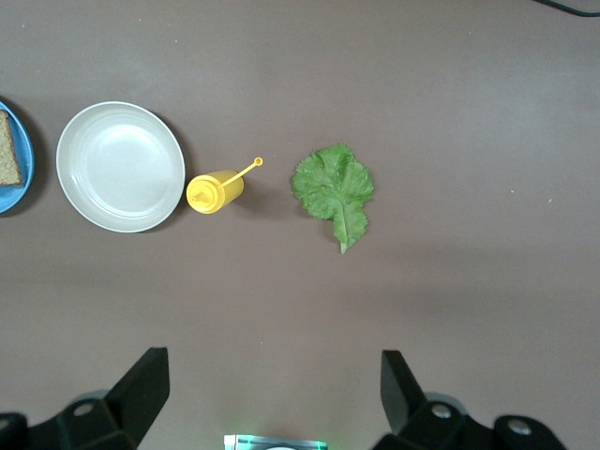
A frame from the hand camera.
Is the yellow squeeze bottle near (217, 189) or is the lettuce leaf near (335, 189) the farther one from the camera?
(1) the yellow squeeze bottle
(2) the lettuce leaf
2
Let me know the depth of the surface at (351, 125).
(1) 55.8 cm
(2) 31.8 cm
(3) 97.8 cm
1
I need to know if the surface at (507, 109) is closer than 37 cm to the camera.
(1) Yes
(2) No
2
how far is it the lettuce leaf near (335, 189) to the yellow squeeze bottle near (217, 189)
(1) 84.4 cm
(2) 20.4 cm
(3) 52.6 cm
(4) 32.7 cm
2
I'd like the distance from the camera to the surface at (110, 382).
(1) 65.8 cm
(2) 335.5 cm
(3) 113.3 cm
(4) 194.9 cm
1
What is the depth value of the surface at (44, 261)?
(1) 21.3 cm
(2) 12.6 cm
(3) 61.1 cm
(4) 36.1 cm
3
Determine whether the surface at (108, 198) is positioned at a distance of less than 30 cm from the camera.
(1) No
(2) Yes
1
